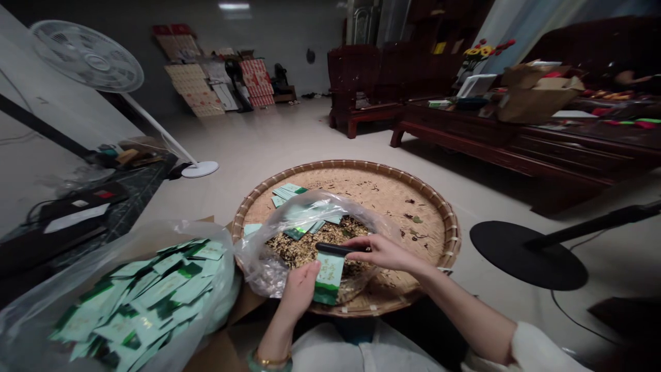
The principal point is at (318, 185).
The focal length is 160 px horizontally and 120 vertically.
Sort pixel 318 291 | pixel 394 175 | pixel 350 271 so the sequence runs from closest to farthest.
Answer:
pixel 318 291 < pixel 350 271 < pixel 394 175

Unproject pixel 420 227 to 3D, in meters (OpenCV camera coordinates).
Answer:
(0.311, 0.169, 0.493)

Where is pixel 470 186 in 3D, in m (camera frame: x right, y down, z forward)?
(1.299, 0.015, 1.377)

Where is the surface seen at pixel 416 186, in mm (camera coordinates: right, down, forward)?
(359, 2, 596)

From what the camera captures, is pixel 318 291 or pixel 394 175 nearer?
pixel 318 291

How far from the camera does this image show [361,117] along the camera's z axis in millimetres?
1781

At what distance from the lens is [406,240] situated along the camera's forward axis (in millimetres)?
466

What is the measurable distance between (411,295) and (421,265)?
0.132 metres

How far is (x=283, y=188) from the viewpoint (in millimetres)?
718

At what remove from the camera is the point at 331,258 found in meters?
0.318

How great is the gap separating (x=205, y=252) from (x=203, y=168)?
153.5 cm

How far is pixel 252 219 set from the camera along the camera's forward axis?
1.969ft

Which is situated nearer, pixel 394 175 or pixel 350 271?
pixel 350 271

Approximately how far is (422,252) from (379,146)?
1704mm

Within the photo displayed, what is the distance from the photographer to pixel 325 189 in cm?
68.0

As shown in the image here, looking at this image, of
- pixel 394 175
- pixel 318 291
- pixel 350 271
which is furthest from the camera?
pixel 394 175

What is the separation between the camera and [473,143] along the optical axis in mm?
1152

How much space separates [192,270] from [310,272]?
0.363 metres

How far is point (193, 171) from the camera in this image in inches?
67.39

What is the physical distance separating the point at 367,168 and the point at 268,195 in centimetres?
47.3

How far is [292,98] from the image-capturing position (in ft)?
14.336

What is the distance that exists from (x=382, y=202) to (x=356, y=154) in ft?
4.429
